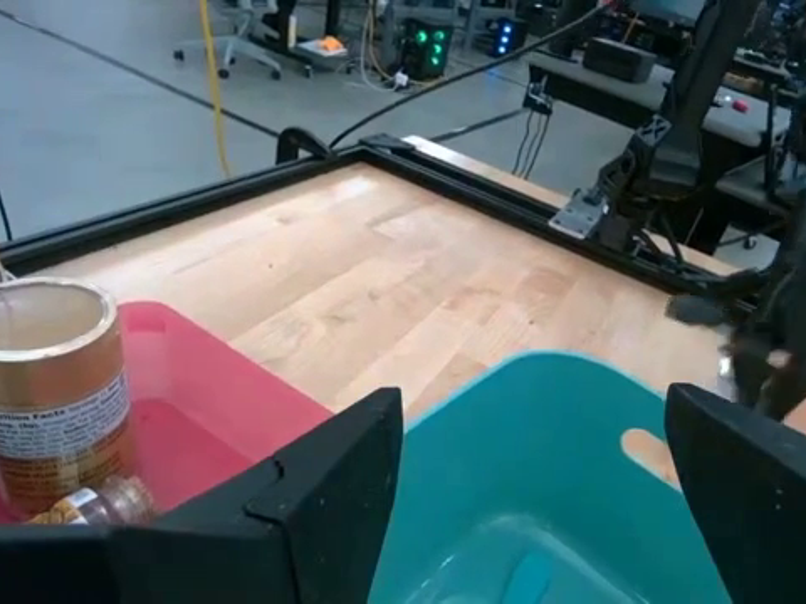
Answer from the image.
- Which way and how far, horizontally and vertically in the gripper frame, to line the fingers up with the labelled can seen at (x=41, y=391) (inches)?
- Left: 7.5 in, down: 2.1 in
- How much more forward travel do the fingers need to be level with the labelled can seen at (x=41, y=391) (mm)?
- 98 mm
